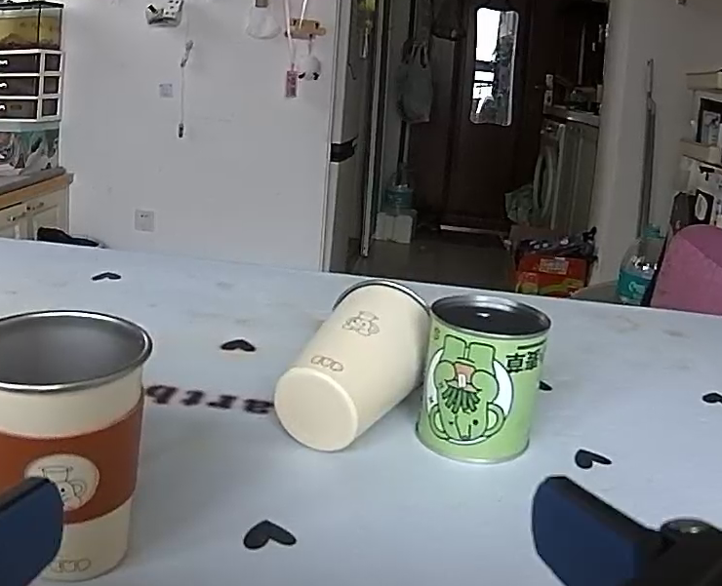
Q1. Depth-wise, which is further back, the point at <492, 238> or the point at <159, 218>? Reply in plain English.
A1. Probably the point at <492, 238>.

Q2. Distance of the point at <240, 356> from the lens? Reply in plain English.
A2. About 0.54 m from the camera.

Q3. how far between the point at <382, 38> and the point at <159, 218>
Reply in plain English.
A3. About 1.78 m.

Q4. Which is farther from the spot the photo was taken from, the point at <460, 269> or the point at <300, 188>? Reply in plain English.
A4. The point at <460, 269> is deeper.

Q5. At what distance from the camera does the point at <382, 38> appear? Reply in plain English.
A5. The depth is 3.79 m.

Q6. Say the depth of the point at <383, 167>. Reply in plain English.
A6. Estimated at 4.16 m.

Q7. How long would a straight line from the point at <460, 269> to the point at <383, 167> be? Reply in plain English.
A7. Roughly 0.84 m.

